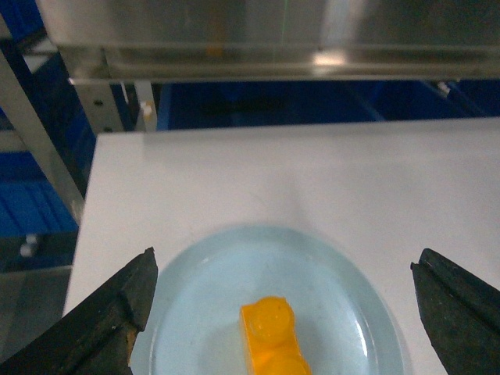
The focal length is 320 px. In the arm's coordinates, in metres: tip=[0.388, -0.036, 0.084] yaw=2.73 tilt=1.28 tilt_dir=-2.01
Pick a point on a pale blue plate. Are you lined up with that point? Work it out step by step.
Pale blue plate: at (242, 265)
Where the gripper would land if lowered straight down: (260, 357)
Offset right in the image: about -0.009 m
Offset up in the image: about 0.080 m
Image right, in the arm's axes = (cos(yaw), sin(yaw)) = (cos(2.73), sin(2.73)) = (-0.916, 0.400)
Image up, in the arm's axes = (-sin(yaw), cos(yaw)) = (-0.400, -0.916)
Move = offset right * image right + offset up * image up = -0.009 * (-0.916, 0.400) + 0.080 * (-0.400, -0.916) = (-0.024, -0.077) m
Goal = tip + move = (0.388, -0.036) + (-0.024, -0.077) = (0.364, -0.113) m
Length of the move = sqrt((-0.024)^2 + (-0.077)^2) = 0.081 m
Lined up (within 0.02 m)? 0.081 >= 0.02, so no
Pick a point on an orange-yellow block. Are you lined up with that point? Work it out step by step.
Orange-yellow block: at (266, 320)
Where the gripper would land if lowered straight down: (260, 357)
Offset right in the image: about 0.004 m
Offset up in the image: about 0.017 m
Image right, in the arm's axes = (cos(yaw), sin(yaw)) = (cos(2.73), sin(2.73)) = (-0.916, 0.400)
Image up, in the arm's axes = (-sin(yaw), cos(yaw)) = (-0.400, -0.916)
Move = offset right * image right + offset up * image up = 0.004 * (-0.916, 0.400) + 0.017 * (-0.400, -0.916) = (-0.010, -0.014) m
Goal = tip + move = (0.388, -0.036) + (-0.010, -0.014) = (0.378, -0.050) m
Length of the move = sqrt((-0.010)^2 + (-0.014)^2) = 0.017 m
Lined up (within 0.02 m)? 0.017 < 0.02, so yes
